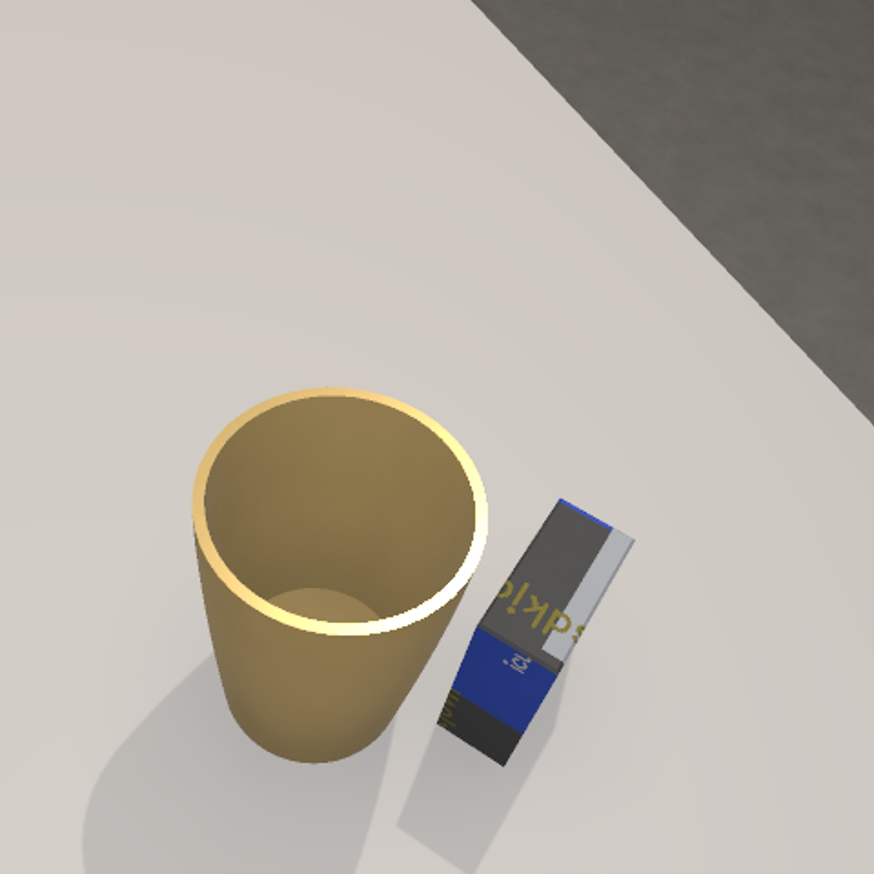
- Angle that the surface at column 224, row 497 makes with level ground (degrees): 87°
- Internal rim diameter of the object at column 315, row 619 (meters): 0.059 m
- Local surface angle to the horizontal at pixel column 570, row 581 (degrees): 0°
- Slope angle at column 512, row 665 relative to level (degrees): 90°
